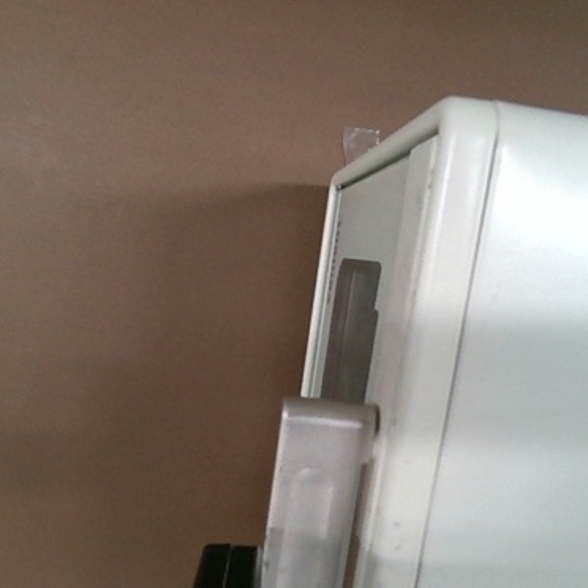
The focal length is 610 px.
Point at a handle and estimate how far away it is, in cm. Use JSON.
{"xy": [315, 512], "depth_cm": 17.3}
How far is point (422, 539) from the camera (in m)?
0.161
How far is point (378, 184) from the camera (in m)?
0.217
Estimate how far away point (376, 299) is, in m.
0.205
